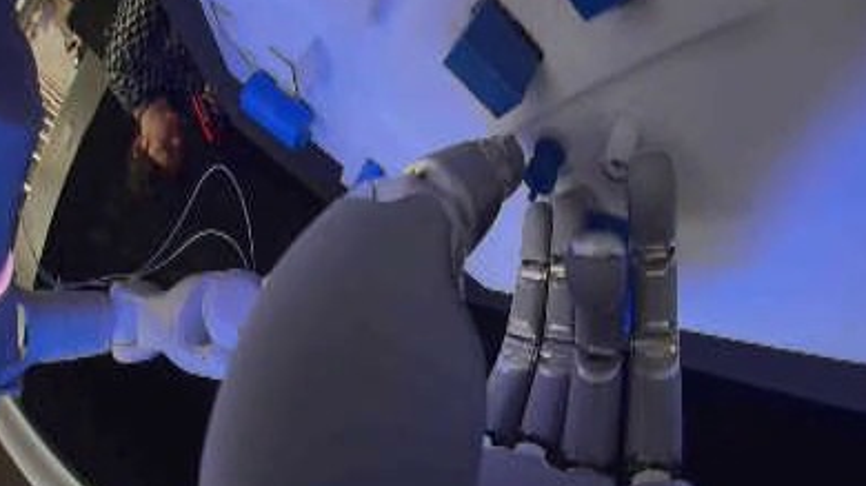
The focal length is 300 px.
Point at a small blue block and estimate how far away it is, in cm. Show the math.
Pixel: (496, 58)
Edge pixels: (466, 28), (525, 86)
Span in the image = sqrt((525 - 466)^2 + (86 - 28)^2) = 83 px
Actual span: about 2.0 cm
Depth = focal length * actual span / span in the image = 300 * 2.0 / 83 = 7.2 cm
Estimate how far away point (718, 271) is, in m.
0.103
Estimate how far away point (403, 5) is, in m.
0.092
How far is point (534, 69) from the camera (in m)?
0.076
